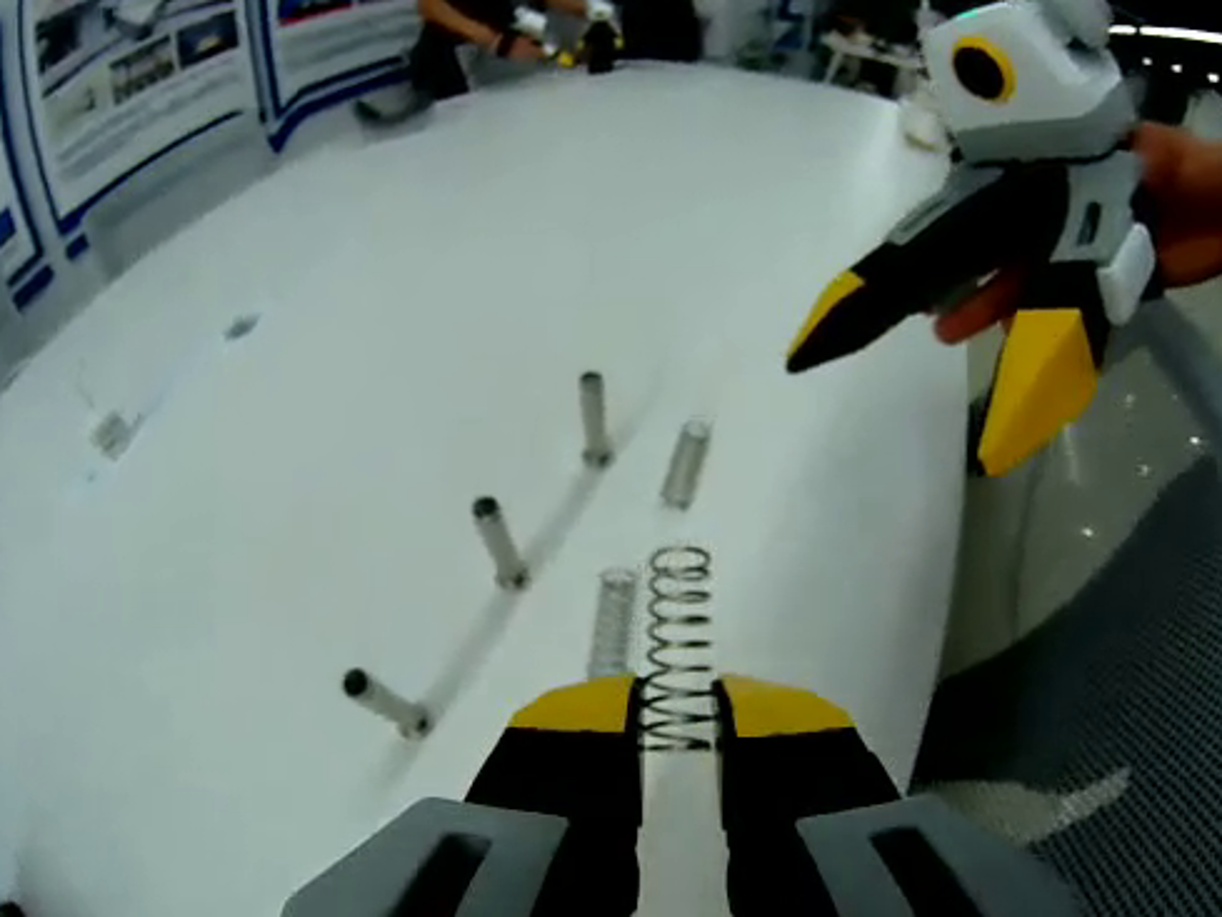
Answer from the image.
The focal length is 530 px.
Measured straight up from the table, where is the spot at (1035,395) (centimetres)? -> 15.5 cm
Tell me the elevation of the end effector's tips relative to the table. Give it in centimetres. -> 10.1 cm
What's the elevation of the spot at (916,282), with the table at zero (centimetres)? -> 13.0 cm
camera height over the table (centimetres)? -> 22.5 cm
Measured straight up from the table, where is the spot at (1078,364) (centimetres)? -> 16.2 cm
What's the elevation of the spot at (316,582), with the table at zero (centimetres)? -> 0.0 cm
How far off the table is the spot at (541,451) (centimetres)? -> 0.0 cm
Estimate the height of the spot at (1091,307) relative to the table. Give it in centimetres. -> 17.4 cm
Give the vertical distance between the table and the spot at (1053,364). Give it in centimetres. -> 16.1 cm
